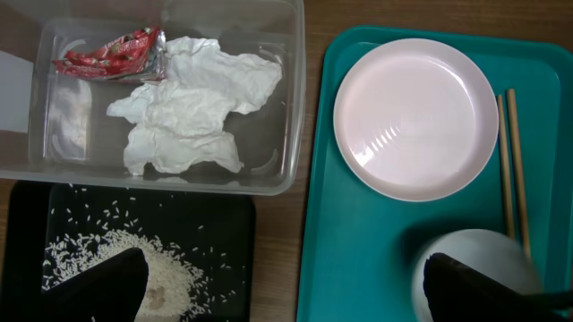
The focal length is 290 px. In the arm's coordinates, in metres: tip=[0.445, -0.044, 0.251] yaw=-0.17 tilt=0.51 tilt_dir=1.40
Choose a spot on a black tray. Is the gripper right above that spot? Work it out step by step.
Black tray: pixel (224, 233)
Going straight down, the gripper lands at: (285, 201)
Gap right in the picture ≈ -0.072 m
Gap up in the picture ≈ -0.039 m
Picture right, in the arm's axes = (cos(yaw), sin(yaw)) = (cos(-0.17), sin(-0.17)) = (0.986, -0.169)
Picture up, in the arm's axes = (-sin(yaw), cos(yaw)) = (0.169, 0.986)
Move = gap right × picture right + gap up × picture up = -0.072 × (0.986, -0.169) + (-0.039) × (0.169, 0.986) = (-0.078, -0.026) m
Target = tip + move = (0.445, -0.044) + (-0.078, -0.026) = (0.367, -0.070) m
Distance to move = √((-0.078)² + (-0.026)²) = 0.082 m
Lined up (within 0.02 m)? 0.082 ≥ 0.02, so no
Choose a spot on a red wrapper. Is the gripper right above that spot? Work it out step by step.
Red wrapper: pixel (111, 52)
Going straight down, the gripper lands at: (285, 201)
Gap right in the picture ≈ -0.195 m
Gap up in the picture ≈ 0.165 m
Picture right, in the arm's axes = (cos(yaw), sin(yaw)) = (cos(-0.17), sin(-0.17)) = (0.986, -0.169)
Picture up, in the arm's axes = (-sin(yaw), cos(yaw)) = (0.169, 0.986)
Move = gap right × picture right + gap up × picture up = -0.195 × (0.986, -0.169) + 0.165 × (0.169, 0.986) = (-0.164, 0.196) m
Target = tip + move = (0.445, -0.044) + (-0.164, 0.196) = (0.281, 0.152) m
Distance to move = √((-0.164)² + 0.196²) = 0.256 m
Lined up (within 0.02 m)? 0.256 ≥ 0.02, so no
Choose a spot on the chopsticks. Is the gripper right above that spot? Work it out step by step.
Chopsticks: pixel (518, 161)
Going straight down, the gripper lands at: (285, 201)
Gap right in the picture ≈ 0.278 m
Gap up in the picture ≈ 0.051 m
Picture right, in the arm's axes = (cos(yaw), sin(yaw)) = (cos(-0.17), sin(-0.17)) = (0.986, -0.169)
Picture up, in the arm's axes = (-sin(yaw), cos(yaw)) = (0.169, 0.986)
Move = gap right × picture right + gap up × picture up = 0.278 × (0.986, -0.169) + 0.051 × (0.169, 0.986) = (0.283, 0.003) m
Target = tip + move = (0.445, -0.044) + (0.283, 0.003) = (0.728, -0.041) m
Distance to move = √(0.283² + 0.003²) = 0.283 m
Lined up (within 0.02 m)? 0.283 ≥ 0.02, so no
